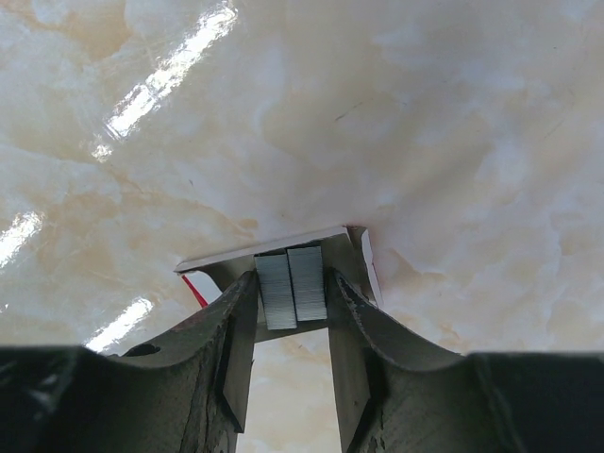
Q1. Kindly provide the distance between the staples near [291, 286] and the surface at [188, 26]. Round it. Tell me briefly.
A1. Estimated: 10 centimetres.

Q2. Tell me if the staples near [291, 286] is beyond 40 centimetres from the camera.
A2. No.

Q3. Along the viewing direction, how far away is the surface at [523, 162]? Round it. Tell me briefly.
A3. I'd say 13 centimetres.

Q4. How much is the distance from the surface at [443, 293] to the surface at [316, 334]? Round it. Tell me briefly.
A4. Just about 6 centimetres.

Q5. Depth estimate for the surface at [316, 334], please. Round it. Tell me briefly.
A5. Roughly 17 centimetres from the viewpoint.

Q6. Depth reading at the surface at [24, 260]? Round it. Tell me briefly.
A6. Its depth is about 14 centimetres.

